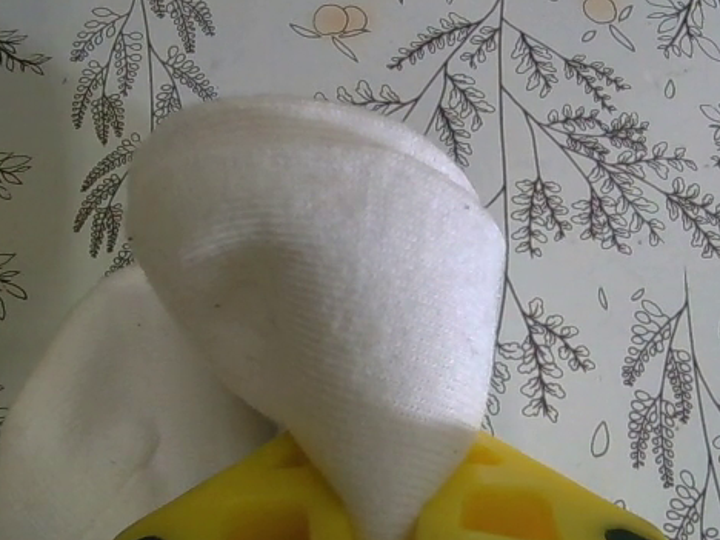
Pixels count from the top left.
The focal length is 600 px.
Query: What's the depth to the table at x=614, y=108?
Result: 0.142 m.
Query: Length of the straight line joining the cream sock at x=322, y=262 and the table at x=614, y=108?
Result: 0.106 m.
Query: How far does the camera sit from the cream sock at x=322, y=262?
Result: 0.067 m.
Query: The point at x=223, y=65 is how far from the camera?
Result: 0.143 m.
